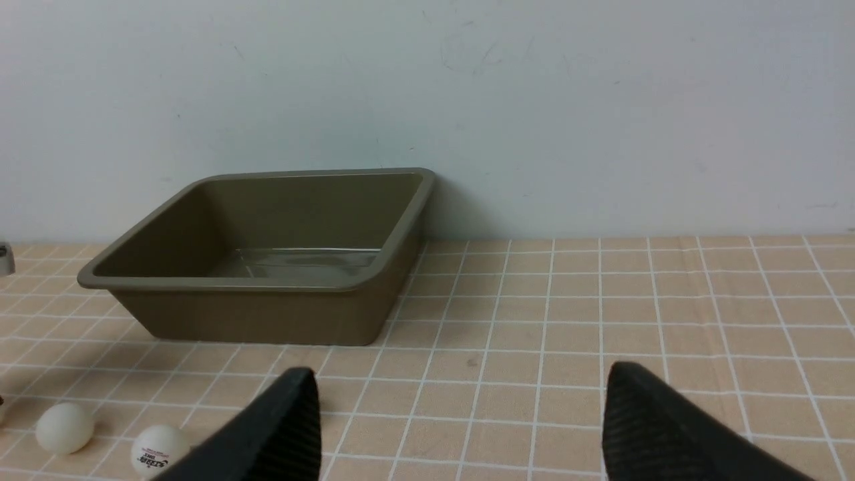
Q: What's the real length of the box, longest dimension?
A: 32.5 cm
